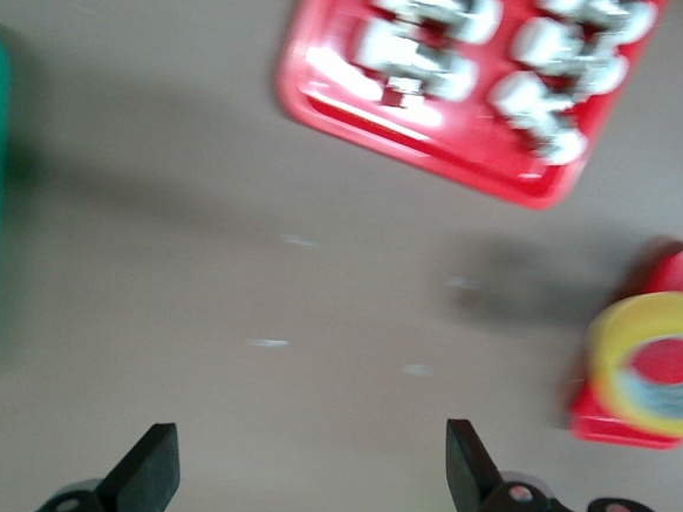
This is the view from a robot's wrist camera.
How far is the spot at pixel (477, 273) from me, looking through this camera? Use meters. approximately 0.557 meters
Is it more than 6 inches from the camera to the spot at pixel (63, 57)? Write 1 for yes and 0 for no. 1
